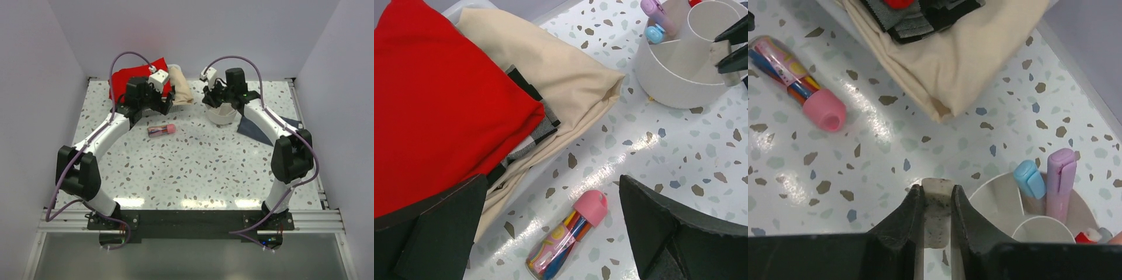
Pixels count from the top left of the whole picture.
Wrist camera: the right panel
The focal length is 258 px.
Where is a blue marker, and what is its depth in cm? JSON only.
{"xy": [1030, 179], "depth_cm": 22.7}
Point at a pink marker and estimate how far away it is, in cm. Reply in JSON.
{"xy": [1060, 176], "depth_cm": 21.8}
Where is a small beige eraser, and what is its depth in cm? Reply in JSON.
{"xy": [936, 215], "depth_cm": 14.4}
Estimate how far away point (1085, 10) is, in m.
0.347
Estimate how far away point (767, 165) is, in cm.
31.2
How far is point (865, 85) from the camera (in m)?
0.344
